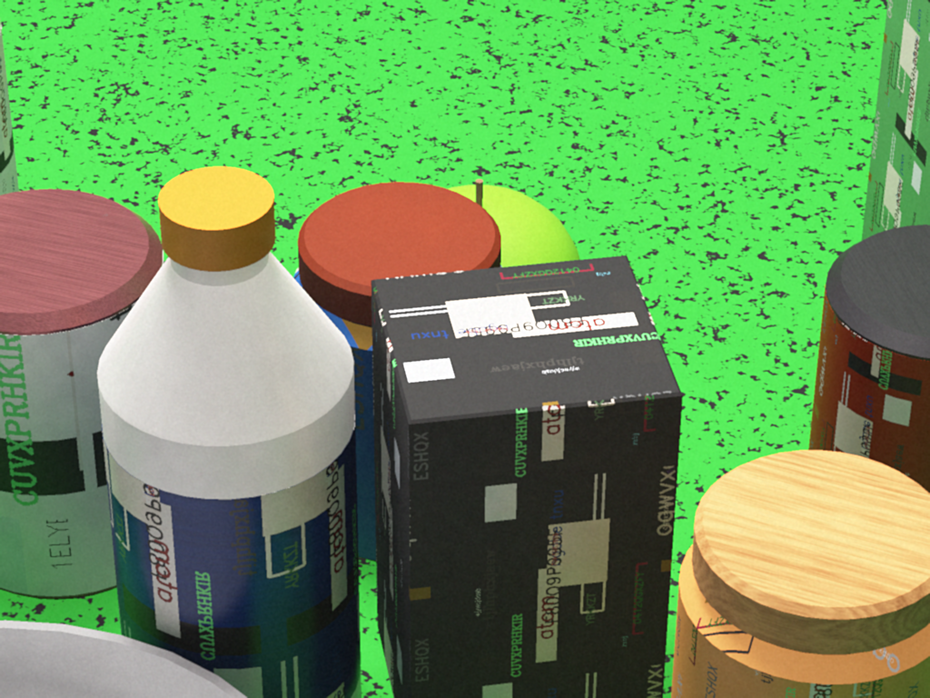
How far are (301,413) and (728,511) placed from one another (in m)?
0.124

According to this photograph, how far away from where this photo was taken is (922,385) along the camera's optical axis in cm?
76.9

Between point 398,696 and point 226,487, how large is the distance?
11.4cm

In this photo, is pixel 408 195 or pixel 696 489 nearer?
pixel 408 195

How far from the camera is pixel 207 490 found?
0.726 metres

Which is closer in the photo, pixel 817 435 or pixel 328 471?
pixel 328 471

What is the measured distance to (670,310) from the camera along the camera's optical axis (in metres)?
0.984

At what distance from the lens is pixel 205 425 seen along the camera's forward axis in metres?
0.717

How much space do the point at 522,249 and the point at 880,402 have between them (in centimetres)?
16.9

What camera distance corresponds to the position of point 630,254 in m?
1.012

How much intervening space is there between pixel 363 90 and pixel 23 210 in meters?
0.294

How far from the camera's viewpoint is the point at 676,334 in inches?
38.28

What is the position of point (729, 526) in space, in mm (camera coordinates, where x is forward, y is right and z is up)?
(660, 64, -43)

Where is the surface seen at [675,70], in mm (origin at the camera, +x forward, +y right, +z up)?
(1120, 86, 114)

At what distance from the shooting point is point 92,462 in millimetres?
823

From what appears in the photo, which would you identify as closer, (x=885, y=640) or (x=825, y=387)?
(x=885, y=640)

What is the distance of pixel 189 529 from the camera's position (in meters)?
0.735
